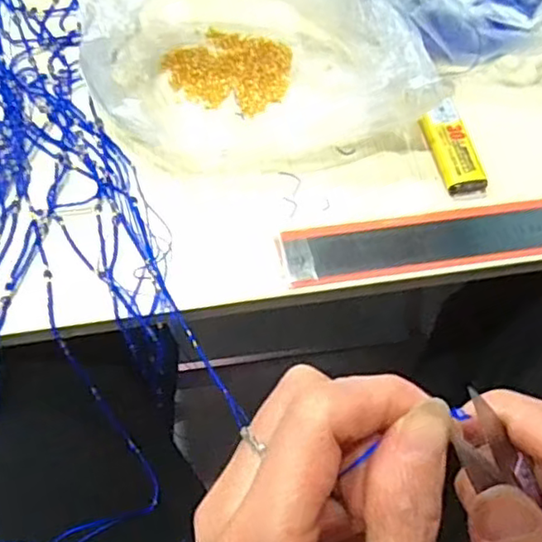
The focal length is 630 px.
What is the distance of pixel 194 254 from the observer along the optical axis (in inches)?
13.07

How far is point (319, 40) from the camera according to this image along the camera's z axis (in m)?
0.41

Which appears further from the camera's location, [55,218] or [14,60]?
[14,60]

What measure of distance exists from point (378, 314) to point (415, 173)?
1.518ft

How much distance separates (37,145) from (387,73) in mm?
198

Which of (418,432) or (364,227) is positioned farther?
(364,227)

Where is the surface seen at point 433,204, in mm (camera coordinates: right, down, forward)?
(90, -37, 351)

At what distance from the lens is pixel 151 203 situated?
0.34 m

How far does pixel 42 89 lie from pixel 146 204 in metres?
0.11

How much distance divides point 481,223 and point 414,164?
51mm

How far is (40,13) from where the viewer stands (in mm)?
413

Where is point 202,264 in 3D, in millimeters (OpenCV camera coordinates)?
(-36, -3, 330)

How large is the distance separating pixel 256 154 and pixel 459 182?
0.12 metres

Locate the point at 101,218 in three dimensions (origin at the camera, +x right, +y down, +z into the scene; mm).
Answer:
(-91, -28, 339)

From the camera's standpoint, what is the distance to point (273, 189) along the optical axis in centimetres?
35.5

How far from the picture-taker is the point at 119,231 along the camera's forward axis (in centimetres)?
33.6

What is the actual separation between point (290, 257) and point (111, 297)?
3.70 inches

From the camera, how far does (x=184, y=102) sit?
38.2 cm

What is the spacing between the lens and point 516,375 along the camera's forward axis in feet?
1.36

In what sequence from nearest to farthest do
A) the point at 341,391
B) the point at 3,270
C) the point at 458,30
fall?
1. the point at 341,391
2. the point at 3,270
3. the point at 458,30

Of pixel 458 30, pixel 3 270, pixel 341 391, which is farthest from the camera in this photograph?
pixel 458 30

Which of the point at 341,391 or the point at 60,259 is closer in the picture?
the point at 341,391

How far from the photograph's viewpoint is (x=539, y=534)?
15.7cm
